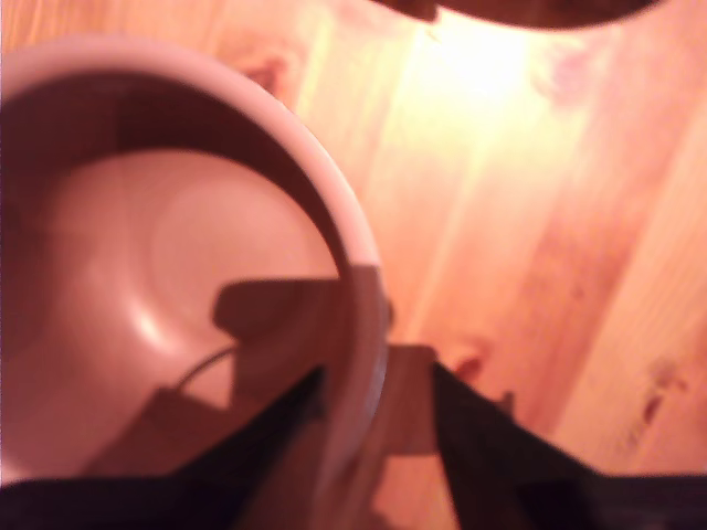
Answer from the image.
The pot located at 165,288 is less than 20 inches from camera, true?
yes
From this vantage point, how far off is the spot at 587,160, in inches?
around 9.8 inches
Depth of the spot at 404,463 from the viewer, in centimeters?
around 28.7 centimeters
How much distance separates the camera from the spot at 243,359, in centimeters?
around 27.0 centimeters
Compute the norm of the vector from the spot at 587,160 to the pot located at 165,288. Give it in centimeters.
around 22.8 centimeters
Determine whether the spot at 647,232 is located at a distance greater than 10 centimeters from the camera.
yes
